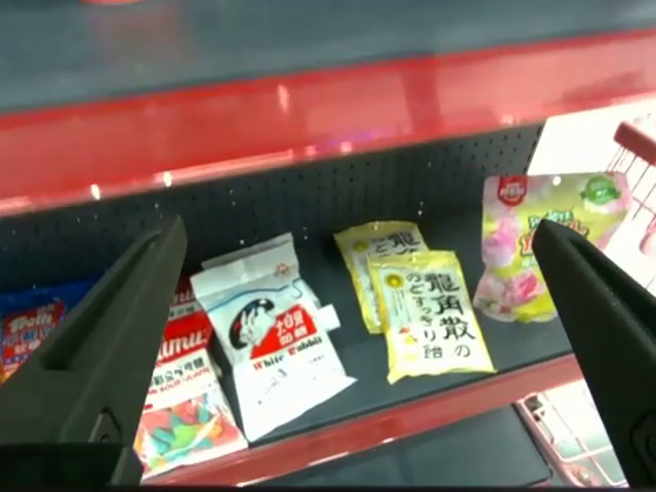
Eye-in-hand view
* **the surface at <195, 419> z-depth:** 0.496 m
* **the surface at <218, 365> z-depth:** 0.551 m
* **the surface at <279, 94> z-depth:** 0.208 m
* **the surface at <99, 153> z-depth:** 0.198 m
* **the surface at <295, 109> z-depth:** 0.212 m
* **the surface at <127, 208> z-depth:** 0.577 m
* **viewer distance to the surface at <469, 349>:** 0.560 m
